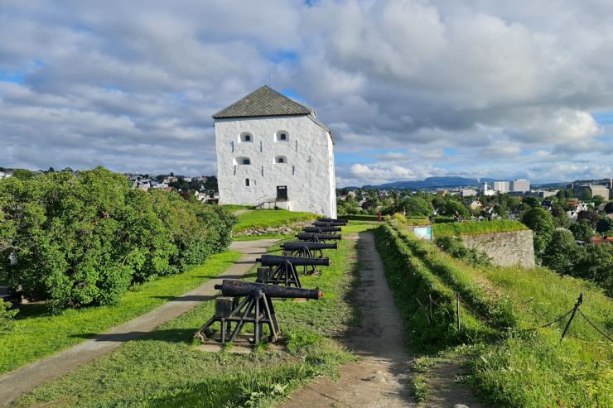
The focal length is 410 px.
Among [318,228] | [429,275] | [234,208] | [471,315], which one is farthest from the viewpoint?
[234,208]

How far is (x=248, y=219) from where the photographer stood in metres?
26.9

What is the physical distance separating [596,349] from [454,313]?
6.94 ft

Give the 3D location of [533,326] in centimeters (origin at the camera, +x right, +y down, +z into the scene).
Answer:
(364, 197, 661)

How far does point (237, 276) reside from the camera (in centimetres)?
1343

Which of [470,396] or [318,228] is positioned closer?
[470,396]

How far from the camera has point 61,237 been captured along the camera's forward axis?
31.4 ft

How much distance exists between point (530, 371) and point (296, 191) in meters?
29.1

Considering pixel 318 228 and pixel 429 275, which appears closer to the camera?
pixel 429 275

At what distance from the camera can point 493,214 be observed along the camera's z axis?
246ft

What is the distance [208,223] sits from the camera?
16594mm

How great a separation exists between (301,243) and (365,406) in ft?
31.7

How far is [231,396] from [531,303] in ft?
27.2

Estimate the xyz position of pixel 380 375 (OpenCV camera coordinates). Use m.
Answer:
(0.97, 2.25, 5.38)

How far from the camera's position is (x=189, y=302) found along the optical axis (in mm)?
10508

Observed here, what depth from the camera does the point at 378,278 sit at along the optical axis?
41.2 feet

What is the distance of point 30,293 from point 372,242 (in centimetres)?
1434

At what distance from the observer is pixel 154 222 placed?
11695mm

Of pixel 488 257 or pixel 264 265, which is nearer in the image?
pixel 264 265

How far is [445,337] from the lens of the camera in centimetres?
676

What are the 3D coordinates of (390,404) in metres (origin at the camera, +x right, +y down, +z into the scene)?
(0.90, 2.16, 4.42)

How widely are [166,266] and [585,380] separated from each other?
11.8 metres

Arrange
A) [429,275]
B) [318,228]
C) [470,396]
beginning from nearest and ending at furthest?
[470,396], [429,275], [318,228]
